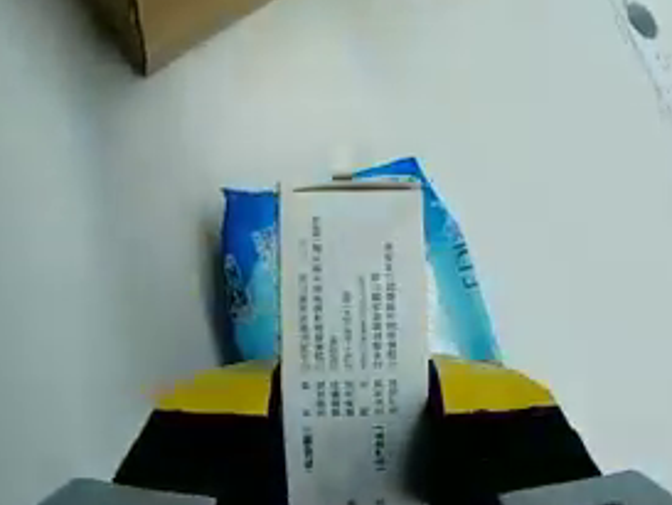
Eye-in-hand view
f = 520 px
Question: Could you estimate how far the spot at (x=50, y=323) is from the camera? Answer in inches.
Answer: Approximately 9.0 in

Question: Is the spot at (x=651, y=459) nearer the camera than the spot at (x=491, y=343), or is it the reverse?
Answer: The spot at (x=491, y=343)

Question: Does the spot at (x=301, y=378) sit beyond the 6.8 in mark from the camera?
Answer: No

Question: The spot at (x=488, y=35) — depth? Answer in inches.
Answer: Approximately 12.7 in

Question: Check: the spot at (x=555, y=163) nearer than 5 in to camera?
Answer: No

